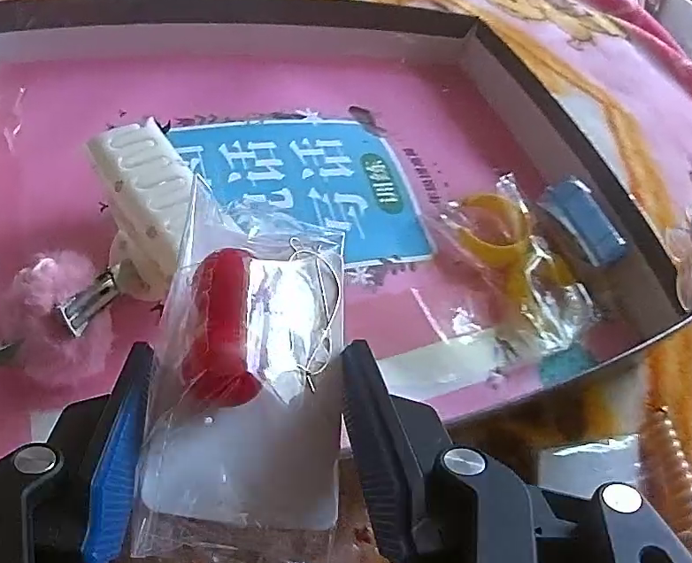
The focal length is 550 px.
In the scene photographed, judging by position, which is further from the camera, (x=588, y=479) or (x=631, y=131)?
(x=631, y=131)

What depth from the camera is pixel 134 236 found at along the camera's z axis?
157mm

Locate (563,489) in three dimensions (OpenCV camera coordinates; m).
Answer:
(0.081, 0.075, 0.177)

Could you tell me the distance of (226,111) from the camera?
24.5 cm

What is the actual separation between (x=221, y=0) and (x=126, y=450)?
0.792ft

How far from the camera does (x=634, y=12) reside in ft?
1.74

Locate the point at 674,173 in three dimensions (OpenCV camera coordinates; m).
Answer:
(0.253, -0.072, 0.353)

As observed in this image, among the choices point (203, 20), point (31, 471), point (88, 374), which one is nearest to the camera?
point (31, 471)

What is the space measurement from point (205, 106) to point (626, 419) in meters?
0.24

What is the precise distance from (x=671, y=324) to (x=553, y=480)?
0.10 metres

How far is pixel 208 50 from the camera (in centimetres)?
26.5

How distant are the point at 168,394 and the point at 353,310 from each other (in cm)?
10.6

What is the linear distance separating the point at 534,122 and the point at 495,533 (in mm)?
270

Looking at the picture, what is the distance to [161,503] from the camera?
9.5cm

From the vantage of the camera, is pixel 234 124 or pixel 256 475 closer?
pixel 256 475

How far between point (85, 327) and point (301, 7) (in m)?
0.21

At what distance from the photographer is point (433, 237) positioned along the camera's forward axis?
0.774 feet

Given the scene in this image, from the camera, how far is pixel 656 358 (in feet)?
0.79

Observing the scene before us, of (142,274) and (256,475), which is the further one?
(142,274)

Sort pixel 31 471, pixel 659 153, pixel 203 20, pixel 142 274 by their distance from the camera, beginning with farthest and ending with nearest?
pixel 659 153 > pixel 203 20 > pixel 142 274 > pixel 31 471

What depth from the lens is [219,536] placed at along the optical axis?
0.10 metres

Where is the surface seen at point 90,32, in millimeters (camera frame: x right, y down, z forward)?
(-125, -125, 231)

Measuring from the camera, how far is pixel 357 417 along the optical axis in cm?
10.3
